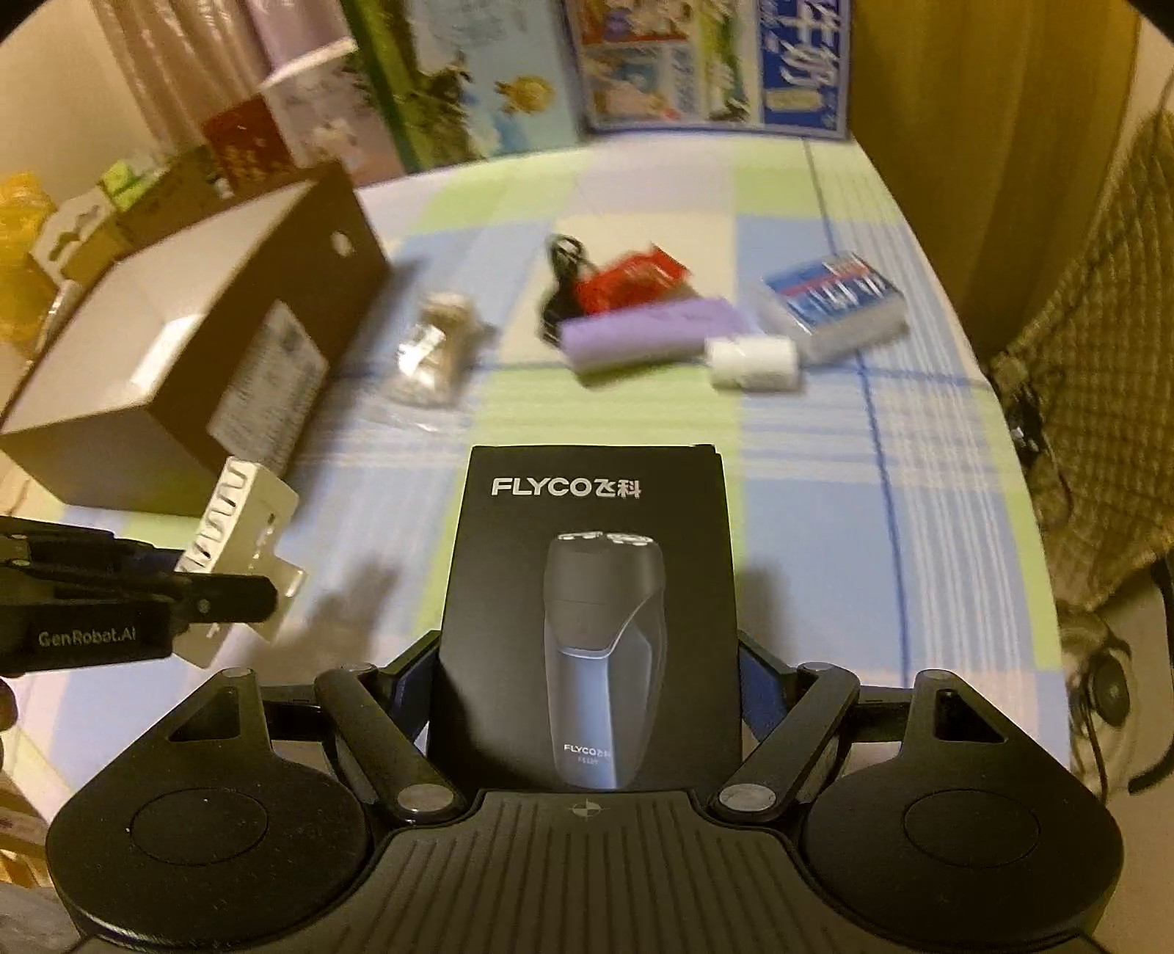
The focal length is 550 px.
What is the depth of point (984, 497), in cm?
23.6
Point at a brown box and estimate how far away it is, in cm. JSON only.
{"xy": [202, 349], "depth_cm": 23.0}
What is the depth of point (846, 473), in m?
0.26
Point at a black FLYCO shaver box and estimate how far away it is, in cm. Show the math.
Location: (588, 643)
Endpoints: (443, 623), (735, 623)
Size in the image = 735 - 443 = 292 px
Real size ~ 7.0 cm
Depth = focal length * real size / size in the image = 550 * 7.0 / 292 = 13.2 cm
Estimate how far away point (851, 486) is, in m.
0.25
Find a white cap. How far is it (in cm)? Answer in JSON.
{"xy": [752, 362], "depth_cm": 27.9}
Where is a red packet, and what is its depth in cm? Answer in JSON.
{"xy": [633, 279], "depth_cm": 32.0}
